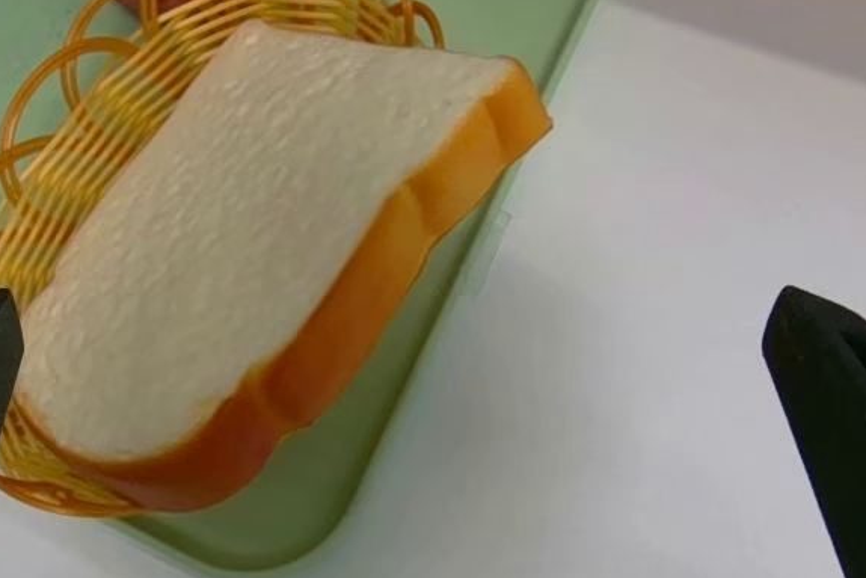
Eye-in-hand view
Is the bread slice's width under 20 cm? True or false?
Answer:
true
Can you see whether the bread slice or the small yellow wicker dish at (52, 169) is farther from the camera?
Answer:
The small yellow wicker dish.
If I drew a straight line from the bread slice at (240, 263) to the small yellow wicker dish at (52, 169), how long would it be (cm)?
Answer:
roughly 8.2 cm
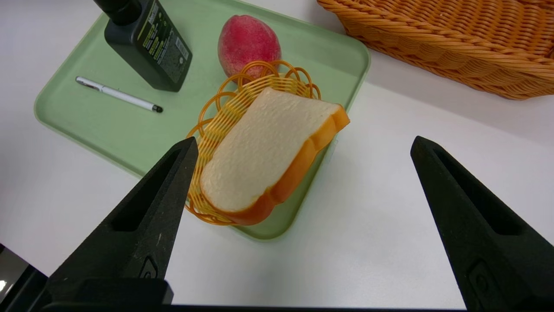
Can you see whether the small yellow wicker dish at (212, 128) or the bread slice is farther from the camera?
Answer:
The small yellow wicker dish.
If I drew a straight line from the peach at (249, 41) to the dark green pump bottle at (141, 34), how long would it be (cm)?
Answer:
roughly 10.6 cm
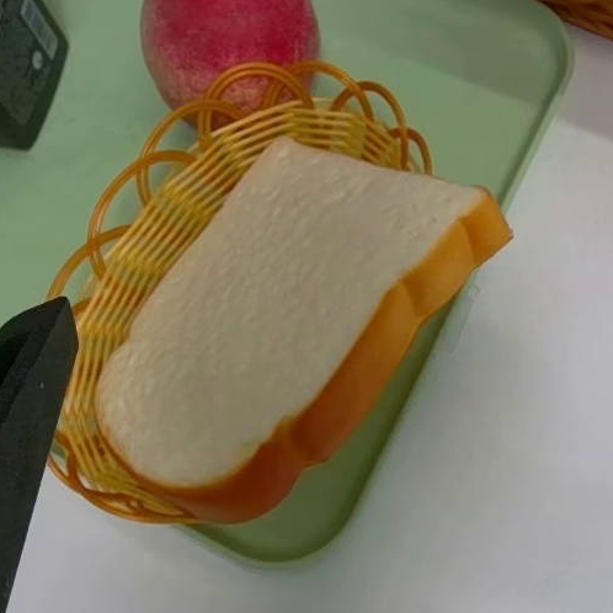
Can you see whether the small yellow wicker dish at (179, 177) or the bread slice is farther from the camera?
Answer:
The small yellow wicker dish.
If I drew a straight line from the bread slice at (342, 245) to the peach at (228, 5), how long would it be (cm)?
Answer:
roughly 10.9 cm
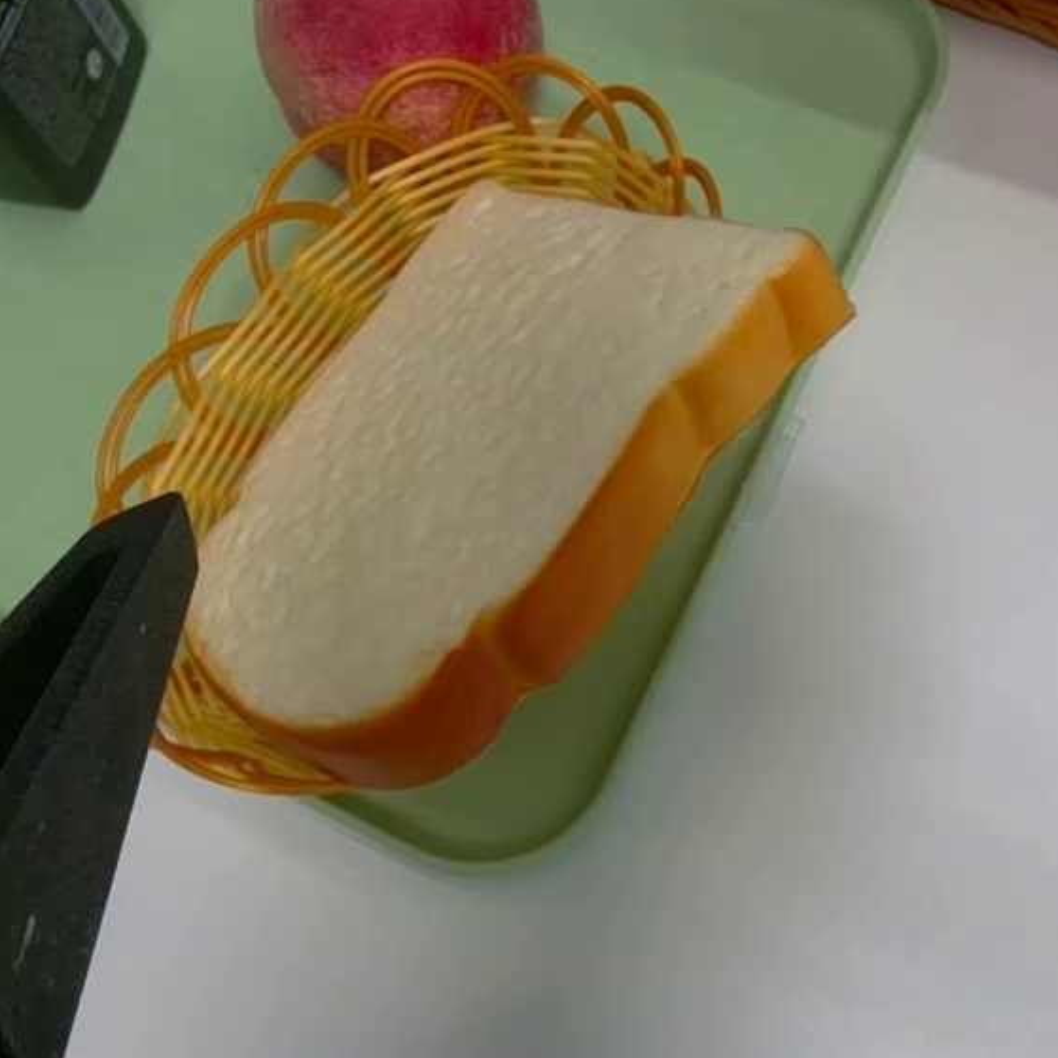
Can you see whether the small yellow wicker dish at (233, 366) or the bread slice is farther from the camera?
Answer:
The small yellow wicker dish.
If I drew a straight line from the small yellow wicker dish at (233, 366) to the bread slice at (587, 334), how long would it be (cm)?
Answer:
roughly 9.3 cm
